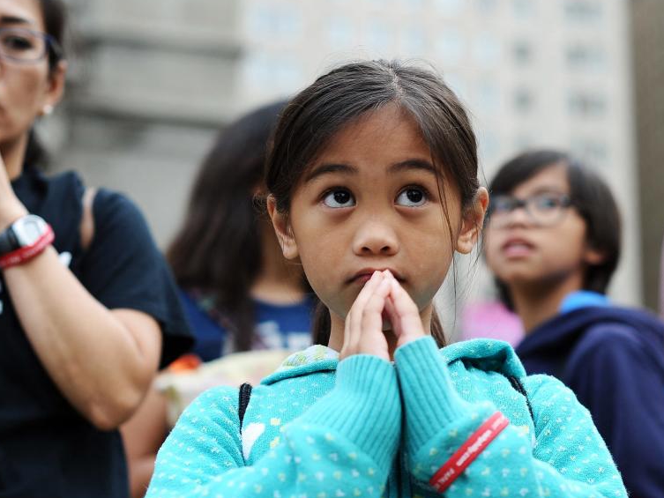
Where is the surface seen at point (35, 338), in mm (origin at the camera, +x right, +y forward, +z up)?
(-634, 2262, -191)

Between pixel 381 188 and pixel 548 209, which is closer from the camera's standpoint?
pixel 381 188

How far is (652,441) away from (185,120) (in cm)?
463

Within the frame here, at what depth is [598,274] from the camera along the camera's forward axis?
3.65 m

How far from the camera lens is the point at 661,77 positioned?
65885 millimetres

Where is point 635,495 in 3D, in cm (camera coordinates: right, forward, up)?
(84, 283, -68)

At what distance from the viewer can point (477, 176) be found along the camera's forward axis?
1808 mm

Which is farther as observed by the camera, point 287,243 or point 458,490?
point 287,243

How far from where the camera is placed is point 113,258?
2.53m

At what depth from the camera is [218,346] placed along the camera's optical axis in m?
3.30

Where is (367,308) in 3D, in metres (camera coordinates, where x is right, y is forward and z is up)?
(0.05, 1.57, -0.09)

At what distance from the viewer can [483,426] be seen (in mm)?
1477

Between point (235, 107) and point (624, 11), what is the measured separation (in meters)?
61.6

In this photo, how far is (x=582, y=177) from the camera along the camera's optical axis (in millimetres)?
3571

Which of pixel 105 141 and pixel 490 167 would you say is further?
pixel 490 167

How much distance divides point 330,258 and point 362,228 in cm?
8

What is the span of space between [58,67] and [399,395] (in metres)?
1.66

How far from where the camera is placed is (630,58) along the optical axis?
233 ft

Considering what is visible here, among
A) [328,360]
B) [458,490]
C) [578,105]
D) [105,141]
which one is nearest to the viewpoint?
[458,490]

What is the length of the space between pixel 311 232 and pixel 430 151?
0.23 m

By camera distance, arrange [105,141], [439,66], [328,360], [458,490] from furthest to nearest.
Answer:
[105,141] > [439,66] > [328,360] > [458,490]

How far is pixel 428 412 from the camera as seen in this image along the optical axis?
149 centimetres

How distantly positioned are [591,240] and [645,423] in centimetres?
87
